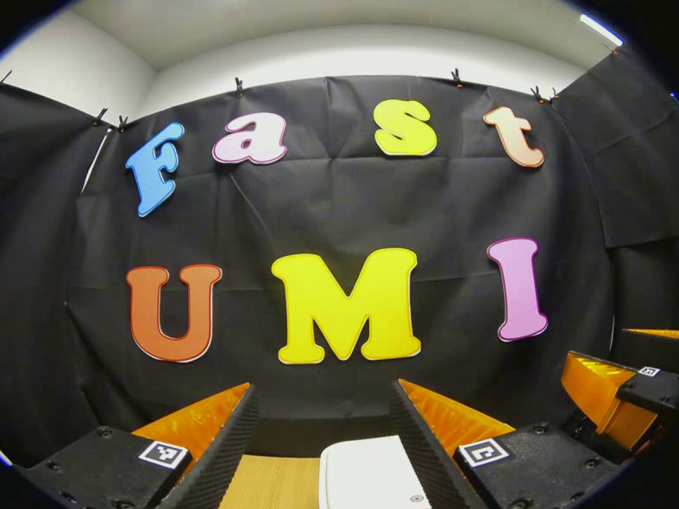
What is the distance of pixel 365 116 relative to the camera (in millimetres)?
798

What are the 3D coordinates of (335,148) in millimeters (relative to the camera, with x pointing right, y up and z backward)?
(-11, 364, -781)

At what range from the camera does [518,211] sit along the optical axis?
2.342 feet

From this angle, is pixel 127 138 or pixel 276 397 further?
pixel 127 138

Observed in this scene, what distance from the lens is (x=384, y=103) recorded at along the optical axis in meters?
0.802

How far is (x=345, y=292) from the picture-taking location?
27.00 inches

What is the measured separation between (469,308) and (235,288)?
628mm

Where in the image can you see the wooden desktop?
[271,506]

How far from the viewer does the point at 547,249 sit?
0.698m

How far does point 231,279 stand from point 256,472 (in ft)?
2.001

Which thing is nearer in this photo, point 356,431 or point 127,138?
point 356,431

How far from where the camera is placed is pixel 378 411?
612mm

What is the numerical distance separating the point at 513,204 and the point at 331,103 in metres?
0.696

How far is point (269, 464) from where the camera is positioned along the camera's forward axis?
524mm

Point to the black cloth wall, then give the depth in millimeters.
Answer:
(332, 214), 728 millimeters

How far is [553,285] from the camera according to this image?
686 mm

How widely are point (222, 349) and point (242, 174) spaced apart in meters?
0.574

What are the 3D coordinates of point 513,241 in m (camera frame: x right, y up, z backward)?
(0.512, 0.050, -0.696)
